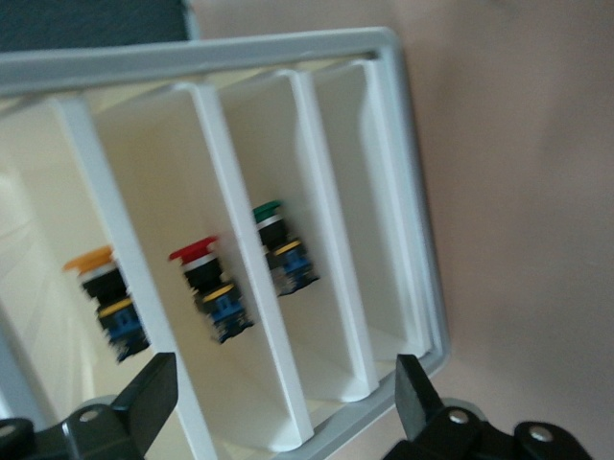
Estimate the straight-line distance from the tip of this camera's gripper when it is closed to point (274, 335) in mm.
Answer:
79

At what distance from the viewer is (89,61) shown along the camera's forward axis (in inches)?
6.79

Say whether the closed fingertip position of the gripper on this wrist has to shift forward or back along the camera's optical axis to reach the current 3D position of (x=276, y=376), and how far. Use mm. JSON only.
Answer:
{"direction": "forward", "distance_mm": 88}

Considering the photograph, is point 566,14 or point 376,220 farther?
point 376,220

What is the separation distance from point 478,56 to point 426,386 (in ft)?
0.677

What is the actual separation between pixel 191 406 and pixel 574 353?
9.56 inches

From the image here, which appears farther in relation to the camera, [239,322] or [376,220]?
[376,220]

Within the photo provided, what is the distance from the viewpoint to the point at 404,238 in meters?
0.303

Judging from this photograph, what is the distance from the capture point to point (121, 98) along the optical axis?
0.202 m

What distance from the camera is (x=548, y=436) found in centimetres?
9.4

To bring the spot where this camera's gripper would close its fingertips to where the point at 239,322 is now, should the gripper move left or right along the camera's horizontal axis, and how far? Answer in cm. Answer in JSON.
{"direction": "left", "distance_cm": 4.3}

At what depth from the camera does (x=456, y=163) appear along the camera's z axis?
0.882 feet

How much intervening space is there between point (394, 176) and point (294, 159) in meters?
0.080

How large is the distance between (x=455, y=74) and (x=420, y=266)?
0.149m

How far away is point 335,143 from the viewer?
0.315 meters

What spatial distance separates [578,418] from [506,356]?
0.182 feet

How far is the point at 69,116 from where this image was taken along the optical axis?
0.171m

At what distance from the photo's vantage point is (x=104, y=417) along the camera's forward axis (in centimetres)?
10.5

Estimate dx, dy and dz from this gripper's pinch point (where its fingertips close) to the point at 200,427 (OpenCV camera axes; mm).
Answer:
(-54, 52, 52)

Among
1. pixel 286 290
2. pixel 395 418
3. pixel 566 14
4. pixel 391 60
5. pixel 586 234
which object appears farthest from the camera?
pixel 395 418

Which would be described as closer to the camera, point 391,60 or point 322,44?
point 322,44

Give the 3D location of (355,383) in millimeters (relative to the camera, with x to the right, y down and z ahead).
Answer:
(37, 123, 305)

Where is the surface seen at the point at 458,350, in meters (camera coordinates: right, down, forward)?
(0.130, 0.102, 0.326)

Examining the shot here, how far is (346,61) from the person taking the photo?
0.264 m

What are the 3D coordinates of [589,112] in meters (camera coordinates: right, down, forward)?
(0.147, -0.064, 0.194)

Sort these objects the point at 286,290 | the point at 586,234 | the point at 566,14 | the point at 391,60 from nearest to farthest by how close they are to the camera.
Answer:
1. the point at 566,14
2. the point at 586,234
3. the point at 391,60
4. the point at 286,290

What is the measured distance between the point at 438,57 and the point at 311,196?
0.428 ft
